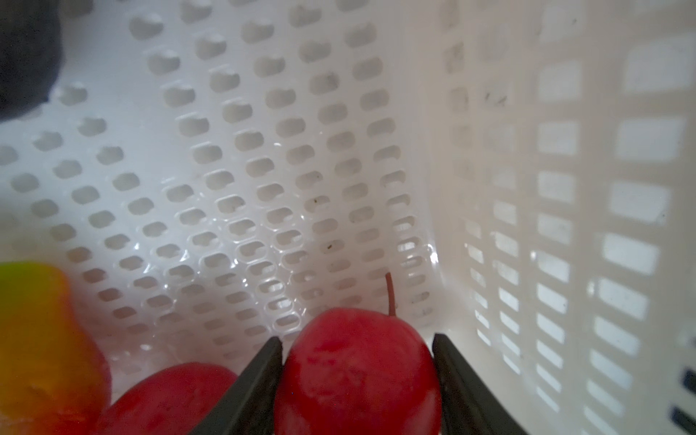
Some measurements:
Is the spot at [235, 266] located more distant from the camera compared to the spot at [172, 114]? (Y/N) Y
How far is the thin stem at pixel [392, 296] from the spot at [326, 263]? About 3.5 cm apart.
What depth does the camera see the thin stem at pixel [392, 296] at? 11.5 cm from the camera.
